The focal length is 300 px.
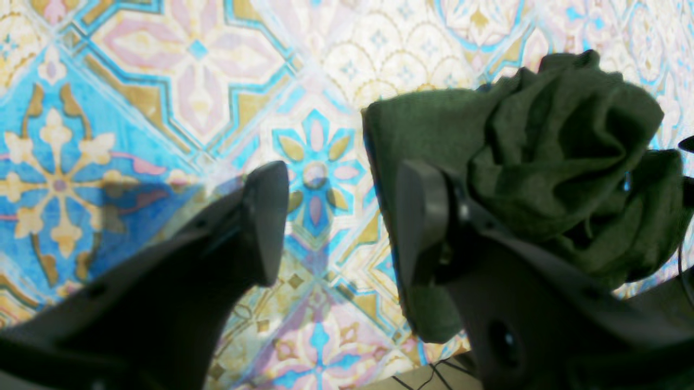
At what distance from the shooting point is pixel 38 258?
13.5 centimetres

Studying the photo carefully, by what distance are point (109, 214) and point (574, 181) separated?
0.906 feet

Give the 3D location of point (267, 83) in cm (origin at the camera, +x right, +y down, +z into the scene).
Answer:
(-4.8, -6.4, 16.4)

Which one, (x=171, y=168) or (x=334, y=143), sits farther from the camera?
(x=334, y=143)

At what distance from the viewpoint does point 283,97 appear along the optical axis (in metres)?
0.169

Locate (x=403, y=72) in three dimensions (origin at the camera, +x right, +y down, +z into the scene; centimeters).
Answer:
(3.4, -8.4, 19.6)

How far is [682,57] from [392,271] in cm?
43.2

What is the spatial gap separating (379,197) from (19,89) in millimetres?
187

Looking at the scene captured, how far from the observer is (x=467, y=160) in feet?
0.615

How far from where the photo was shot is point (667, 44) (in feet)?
1.037

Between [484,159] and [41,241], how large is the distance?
242 millimetres

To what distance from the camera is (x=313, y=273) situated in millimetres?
190

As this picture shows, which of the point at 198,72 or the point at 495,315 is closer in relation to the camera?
the point at 495,315

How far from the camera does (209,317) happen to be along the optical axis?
3.14 inches

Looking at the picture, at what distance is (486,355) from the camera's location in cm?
7.9

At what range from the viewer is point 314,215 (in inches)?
7.28

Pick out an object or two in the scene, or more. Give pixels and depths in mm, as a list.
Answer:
- crumpled shirt (543, 152): 194 mm

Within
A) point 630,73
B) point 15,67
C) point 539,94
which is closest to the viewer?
point 15,67
